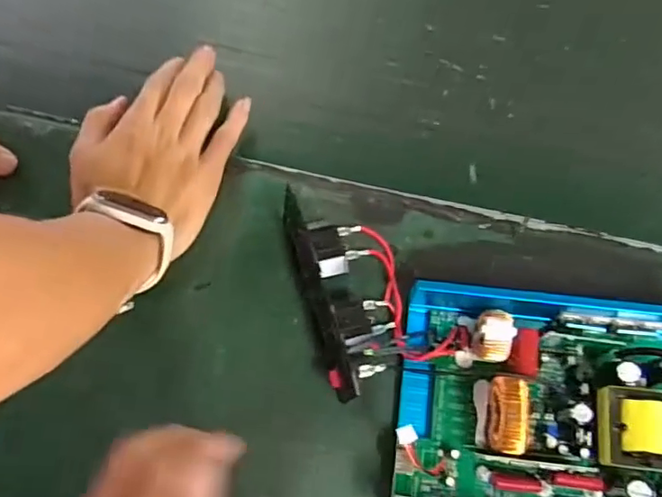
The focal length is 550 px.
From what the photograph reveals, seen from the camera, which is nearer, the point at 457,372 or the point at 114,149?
the point at 457,372

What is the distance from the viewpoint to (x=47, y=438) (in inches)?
13.81

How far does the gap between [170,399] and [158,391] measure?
10mm

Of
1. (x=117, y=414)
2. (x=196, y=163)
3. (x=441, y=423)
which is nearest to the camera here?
(x=441, y=423)

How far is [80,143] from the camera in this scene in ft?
1.286

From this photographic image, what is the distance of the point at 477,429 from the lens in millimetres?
327

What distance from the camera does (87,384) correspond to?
0.360 metres

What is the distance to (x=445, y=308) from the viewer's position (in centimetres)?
35.5

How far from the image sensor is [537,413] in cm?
33.2

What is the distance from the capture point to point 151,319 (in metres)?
0.377

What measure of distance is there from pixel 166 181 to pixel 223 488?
0.210m

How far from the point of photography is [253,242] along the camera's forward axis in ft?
1.322

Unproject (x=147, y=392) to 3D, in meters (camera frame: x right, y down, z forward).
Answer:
(-0.126, 0.099, 0.367)

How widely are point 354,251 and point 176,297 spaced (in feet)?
0.427

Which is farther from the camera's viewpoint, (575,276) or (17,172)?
(17,172)

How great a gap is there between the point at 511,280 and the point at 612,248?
0.071 metres

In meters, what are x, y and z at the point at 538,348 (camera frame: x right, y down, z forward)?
(0.125, 0.061, 0.324)

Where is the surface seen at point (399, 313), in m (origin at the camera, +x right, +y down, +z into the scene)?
(0.046, 0.045, 0.368)

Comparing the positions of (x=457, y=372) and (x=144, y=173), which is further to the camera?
(x=144, y=173)

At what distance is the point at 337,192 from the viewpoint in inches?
16.36

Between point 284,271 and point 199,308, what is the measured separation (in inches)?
2.57

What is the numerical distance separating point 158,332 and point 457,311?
0.670 feet

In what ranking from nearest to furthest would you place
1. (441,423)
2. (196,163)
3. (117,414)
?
(441,423) < (117,414) < (196,163)
